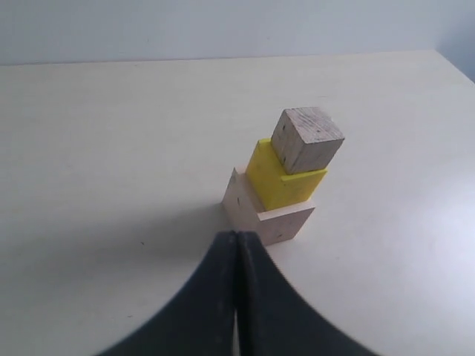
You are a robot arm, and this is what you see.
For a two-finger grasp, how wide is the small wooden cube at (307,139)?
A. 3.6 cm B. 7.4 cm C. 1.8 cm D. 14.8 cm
B
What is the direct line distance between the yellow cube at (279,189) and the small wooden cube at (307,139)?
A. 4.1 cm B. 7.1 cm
B
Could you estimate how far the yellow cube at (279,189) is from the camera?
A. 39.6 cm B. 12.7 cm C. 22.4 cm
A
